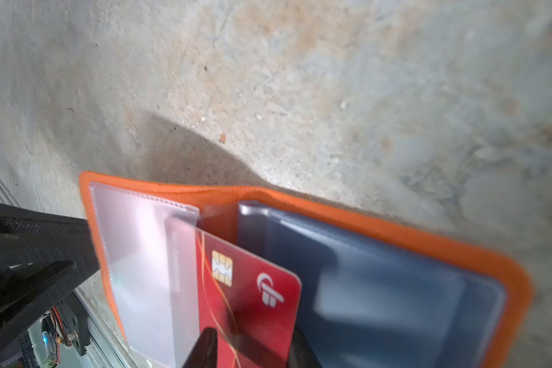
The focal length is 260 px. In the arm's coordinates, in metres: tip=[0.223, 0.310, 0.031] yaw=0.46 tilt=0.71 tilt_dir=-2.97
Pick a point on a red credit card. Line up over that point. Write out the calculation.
Red credit card: at (248, 290)
Where the gripper would land: (243, 342)
Offset right in the image ≈ 0.005 m
Offset up in the image ≈ 0.024 m
Image right, in the arm's axes = (cos(yaw), sin(yaw)) = (cos(0.46), sin(0.46)) = (0.896, 0.444)
Image up, in the arm's axes = (-sin(yaw), cos(yaw)) = (-0.444, 0.896)
Move = offset right * image right + offset up * image up = 0.005 * (0.896, 0.444) + 0.024 * (-0.444, 0.896) = (-0.006, 0.024) m
Goal = tip + move = (0.223, 0.310) + (-0.006, 0.024) = (0.217, 0.334) m
Length of the move = sqrt((-0.006)^2 + 0.024^2) = 0.025 m
Lined up already (within 0.02 m)? 0.025 >= 0.02, so no
